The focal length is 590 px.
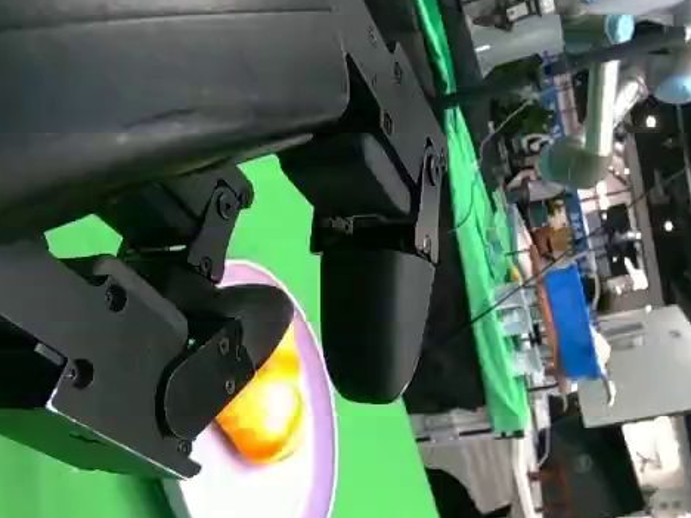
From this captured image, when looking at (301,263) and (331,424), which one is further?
(301,263)

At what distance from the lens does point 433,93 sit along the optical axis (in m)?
1.07

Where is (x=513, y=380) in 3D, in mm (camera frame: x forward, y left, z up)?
(1231, -359, -261)

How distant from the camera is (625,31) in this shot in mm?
1540

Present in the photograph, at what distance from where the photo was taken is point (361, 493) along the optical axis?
1.740 ft

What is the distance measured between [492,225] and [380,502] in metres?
0.86

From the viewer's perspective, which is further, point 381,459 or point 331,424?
point 381,459

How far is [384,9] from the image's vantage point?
104.6cm

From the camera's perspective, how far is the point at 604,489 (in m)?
1.55

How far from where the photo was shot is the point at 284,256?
0.51m

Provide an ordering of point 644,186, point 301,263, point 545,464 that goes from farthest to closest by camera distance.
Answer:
point 644,186 > point 545,464 > point 301,263

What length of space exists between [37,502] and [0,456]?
0.080ft

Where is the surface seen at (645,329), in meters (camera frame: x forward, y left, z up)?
(1.786, -0.942, -0.223)

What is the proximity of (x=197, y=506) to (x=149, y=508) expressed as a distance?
0.03m

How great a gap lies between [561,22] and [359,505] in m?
1.54

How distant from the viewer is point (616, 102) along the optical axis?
165.4cm

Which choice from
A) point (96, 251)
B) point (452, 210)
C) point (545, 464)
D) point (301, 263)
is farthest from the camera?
point (545, 464)

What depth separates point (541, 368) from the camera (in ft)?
4.06

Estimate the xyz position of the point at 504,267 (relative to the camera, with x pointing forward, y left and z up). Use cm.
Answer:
(135.3, -37.1, -2.1)

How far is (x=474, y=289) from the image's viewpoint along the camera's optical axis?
1.16m

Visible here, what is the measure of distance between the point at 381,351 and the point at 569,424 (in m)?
1.74

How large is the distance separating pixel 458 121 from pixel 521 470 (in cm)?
82.9

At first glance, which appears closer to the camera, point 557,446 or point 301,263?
point 301,263
